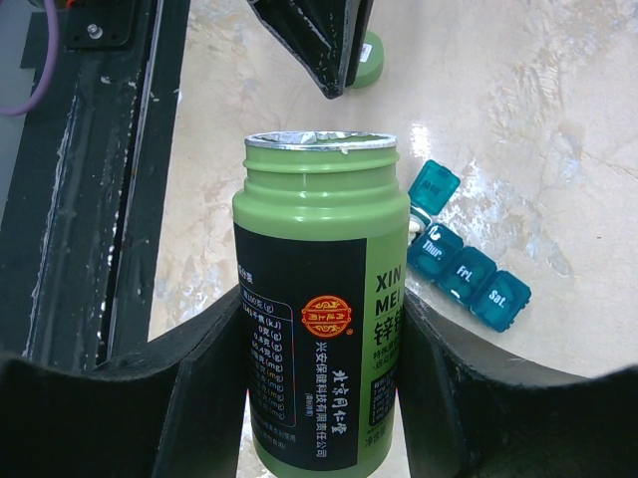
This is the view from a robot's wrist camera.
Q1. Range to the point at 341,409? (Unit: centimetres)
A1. ~10.7 centimetres

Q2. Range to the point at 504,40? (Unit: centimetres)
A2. ~34.5 centimetres

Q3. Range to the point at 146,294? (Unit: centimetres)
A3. ~33.8 centimetres

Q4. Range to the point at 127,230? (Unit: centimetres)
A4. ~35.0 centimetres

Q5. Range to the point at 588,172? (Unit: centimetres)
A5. ~31.1 centimetres

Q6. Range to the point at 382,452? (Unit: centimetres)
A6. ~12.4 centimetres

